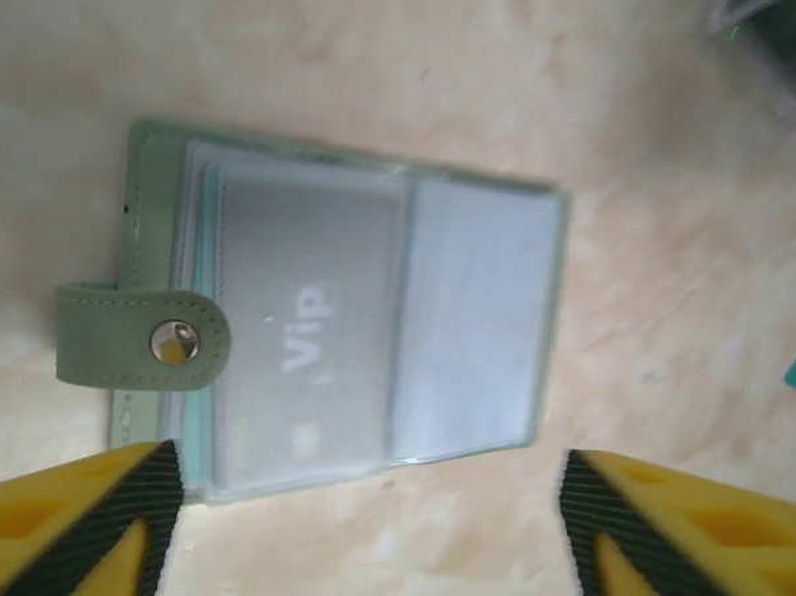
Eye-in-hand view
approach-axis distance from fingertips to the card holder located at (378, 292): 0.08 m.
